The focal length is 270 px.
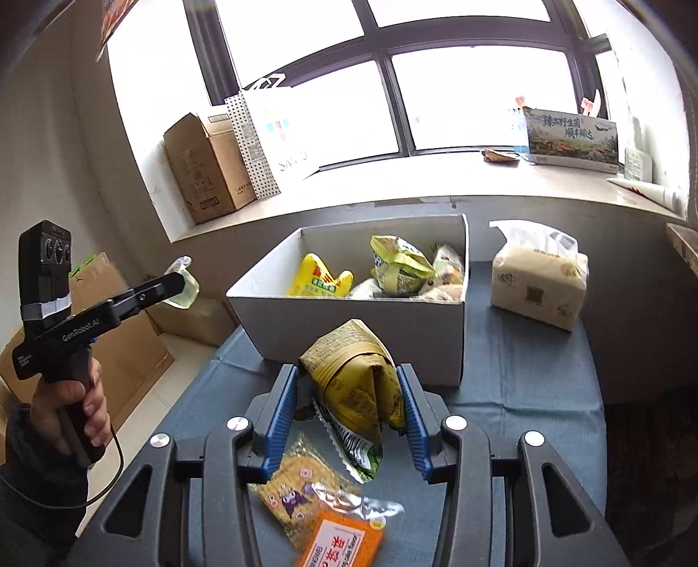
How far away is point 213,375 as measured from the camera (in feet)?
1.258

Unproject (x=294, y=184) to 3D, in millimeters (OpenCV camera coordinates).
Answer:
(-194, -359, 926)

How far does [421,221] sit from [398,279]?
0.112 m

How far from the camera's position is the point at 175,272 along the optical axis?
18.9 centimetres

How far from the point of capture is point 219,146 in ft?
2.404

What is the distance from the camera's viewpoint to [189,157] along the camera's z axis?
2.442ft

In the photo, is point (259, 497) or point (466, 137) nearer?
point (259, 497)

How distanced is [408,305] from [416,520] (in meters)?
0.194

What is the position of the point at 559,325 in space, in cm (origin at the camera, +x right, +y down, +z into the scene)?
(28.2, 5.0, 27.9)

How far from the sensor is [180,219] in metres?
0.860

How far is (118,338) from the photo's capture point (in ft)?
2.204

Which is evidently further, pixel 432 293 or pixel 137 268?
pixel 137 268

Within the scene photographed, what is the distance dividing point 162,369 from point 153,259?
49.1 cm

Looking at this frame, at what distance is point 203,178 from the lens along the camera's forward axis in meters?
0.787

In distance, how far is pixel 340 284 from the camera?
0.376 m

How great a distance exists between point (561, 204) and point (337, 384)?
47.1cm

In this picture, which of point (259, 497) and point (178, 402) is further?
point (178, 402)

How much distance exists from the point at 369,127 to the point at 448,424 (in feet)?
3.553

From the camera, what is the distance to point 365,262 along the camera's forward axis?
1.535 feet

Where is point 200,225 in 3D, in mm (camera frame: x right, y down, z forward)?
(-525, -213, 852)

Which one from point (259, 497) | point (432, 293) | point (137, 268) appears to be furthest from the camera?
point (137, 268)

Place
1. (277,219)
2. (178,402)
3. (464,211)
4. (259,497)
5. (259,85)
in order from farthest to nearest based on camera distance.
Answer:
(259,85), (277,219), (464,211), (178,402), (259,497)

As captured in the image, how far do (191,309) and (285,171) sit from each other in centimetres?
60.7
